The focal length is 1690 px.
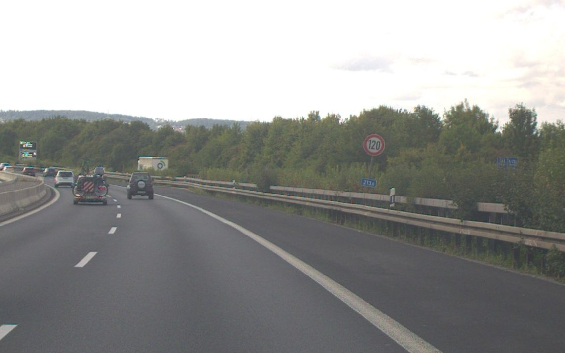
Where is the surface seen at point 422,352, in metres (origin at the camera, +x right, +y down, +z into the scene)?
(1.26, 1.58, 15.30)

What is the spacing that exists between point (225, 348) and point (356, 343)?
123cm

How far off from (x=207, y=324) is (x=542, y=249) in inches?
569

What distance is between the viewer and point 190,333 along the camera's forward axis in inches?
663

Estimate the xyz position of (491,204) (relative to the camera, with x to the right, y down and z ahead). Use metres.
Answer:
(4.60, 0.62, 37.46)

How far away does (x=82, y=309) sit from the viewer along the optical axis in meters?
19.6

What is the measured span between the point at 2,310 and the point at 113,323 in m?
1.84

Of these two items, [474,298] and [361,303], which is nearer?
[361,303]

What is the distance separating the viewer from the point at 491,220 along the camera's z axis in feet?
124

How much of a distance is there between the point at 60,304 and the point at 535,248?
1316cm

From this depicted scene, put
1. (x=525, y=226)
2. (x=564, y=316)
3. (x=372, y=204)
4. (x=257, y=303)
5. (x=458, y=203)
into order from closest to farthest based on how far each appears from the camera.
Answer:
(x=564, y=316) < (x=257, y=303) < (x=525, y=226) < (x=458, y=203) < (x=372, y=204)

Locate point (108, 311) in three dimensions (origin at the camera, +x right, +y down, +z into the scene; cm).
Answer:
(-202, 156, 1964)

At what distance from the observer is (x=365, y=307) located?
20.6 m

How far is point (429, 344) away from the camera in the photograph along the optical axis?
1600 centimetres

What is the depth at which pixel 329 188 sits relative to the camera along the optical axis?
2867 inches

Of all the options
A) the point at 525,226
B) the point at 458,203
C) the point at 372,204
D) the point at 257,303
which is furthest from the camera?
the point at 372,204

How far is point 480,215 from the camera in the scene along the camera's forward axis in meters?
37.5

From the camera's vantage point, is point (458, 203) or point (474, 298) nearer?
point (474, 298)

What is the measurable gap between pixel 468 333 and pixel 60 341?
424 centimetres

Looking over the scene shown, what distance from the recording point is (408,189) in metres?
49.6

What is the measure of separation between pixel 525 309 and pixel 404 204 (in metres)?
30.7

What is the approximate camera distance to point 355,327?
17704mm

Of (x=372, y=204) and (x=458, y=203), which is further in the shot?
(x=372, y=204)
